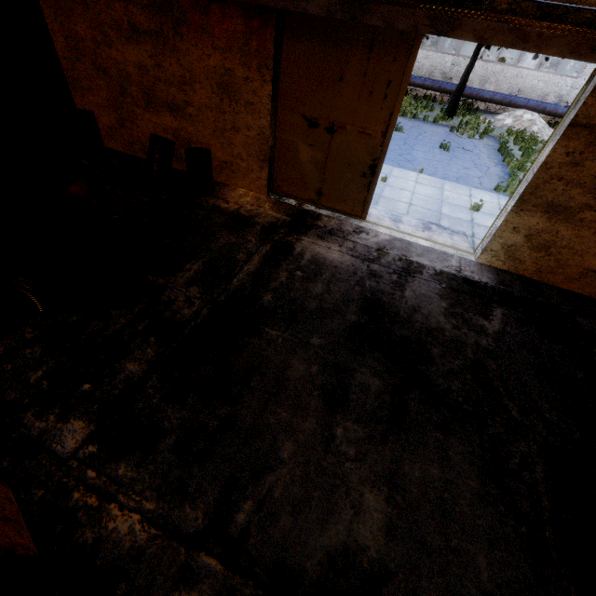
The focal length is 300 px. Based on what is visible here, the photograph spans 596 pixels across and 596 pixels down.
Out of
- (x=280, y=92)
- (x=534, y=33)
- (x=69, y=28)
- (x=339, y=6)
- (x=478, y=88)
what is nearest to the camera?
(x=534, y=33)

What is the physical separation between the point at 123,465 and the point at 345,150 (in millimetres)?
7160

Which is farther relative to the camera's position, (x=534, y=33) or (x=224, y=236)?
(x=224, y=236)

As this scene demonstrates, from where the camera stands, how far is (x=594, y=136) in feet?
16.6

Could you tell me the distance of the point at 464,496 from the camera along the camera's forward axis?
356cm

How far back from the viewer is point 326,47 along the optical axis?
5902mm

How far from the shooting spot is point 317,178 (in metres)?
7.67

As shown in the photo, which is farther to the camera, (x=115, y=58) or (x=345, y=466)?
(x=115, y=58)

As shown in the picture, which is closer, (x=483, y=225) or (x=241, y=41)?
(x=241, y=41)

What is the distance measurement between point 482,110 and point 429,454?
90.6 feet

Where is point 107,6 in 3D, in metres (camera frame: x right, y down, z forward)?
(-4.26, -6.51, 6.67)

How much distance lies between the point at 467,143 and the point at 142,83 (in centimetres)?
1540

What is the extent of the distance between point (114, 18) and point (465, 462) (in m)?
11.0

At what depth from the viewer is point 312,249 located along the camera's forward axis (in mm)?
6738

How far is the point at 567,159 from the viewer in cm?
539

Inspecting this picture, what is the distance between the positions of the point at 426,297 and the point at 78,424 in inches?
236

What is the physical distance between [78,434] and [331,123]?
285 inches

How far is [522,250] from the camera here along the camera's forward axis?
261 inches

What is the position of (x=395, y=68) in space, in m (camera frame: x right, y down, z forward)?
(1.87, -4.40, 5.71)

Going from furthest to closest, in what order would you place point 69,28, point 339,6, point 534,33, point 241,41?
point 69,28 > point 241,41 > point 339,6 > point 534,33

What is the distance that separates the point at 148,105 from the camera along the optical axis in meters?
7.82

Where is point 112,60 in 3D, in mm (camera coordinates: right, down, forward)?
(-4620, -5917, 7410)

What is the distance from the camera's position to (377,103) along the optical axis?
6176 millimetres
